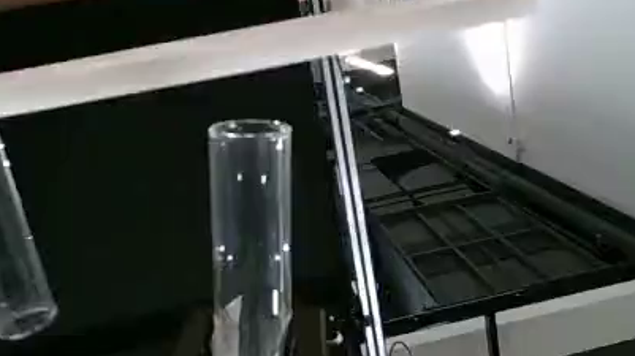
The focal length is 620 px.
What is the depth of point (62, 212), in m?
1.36
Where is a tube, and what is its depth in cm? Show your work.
Position in the image: (250, 151)
Edges: (214, 315), (290, 315)
Size in pixels = 290 - 214 = 76 px
True size ~ 1.8 cm
Depth = focal length * true size / size in pixels = 620 * 1.8 / 76 = 14.7 cm
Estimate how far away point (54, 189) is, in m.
1.35
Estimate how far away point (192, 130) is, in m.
1.36
